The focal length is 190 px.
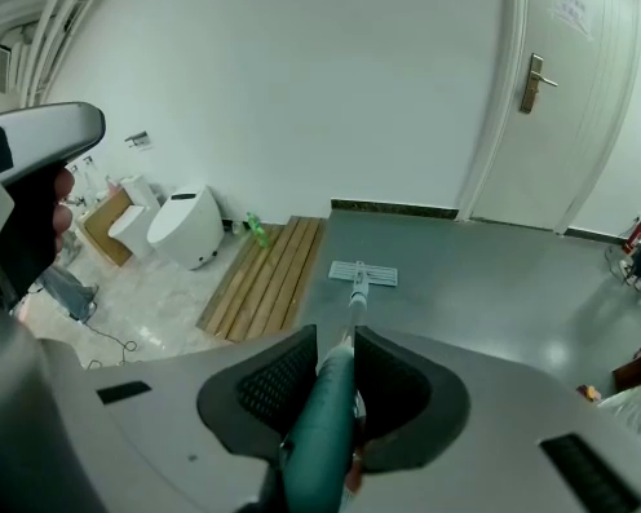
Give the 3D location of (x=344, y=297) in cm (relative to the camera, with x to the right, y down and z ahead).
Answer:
(13.6, 24.0, 112.3)

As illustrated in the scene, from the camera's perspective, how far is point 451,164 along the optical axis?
3.485 feet

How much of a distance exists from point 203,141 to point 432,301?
2.07 m

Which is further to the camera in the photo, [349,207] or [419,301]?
[349,207]

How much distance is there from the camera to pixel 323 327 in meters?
1.04

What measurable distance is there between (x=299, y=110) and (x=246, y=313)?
1.38 metres

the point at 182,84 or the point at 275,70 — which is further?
the point at 182,84

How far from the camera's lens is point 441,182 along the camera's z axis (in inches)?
46.78

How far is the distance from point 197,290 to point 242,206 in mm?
902

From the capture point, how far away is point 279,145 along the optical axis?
49.67 inches

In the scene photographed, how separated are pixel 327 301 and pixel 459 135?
51.67 inches

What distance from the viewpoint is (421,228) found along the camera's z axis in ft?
4.49

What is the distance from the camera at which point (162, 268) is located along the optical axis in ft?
6.05

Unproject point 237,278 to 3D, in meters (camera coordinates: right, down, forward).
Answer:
(-0.669, 0.186, 1.529)

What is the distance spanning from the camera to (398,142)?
1.06 m

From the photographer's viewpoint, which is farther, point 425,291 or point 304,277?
point 304,277

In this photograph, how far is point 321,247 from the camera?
4.501 feet
